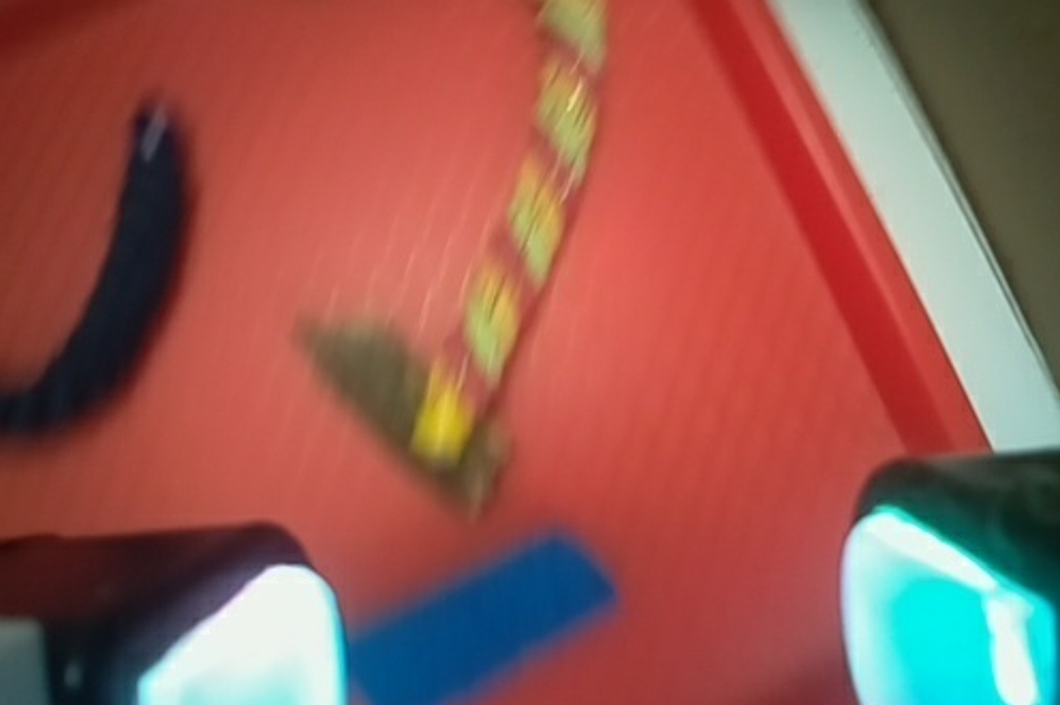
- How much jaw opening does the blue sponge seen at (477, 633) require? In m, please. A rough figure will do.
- 0.03 metres
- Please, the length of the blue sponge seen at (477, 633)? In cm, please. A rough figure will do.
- 8 centimetres
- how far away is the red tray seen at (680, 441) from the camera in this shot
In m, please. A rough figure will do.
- 0.21 metres
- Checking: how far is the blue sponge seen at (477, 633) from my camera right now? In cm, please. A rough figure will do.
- 20 centimetres
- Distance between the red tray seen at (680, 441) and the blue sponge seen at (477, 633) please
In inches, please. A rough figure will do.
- 3 inches
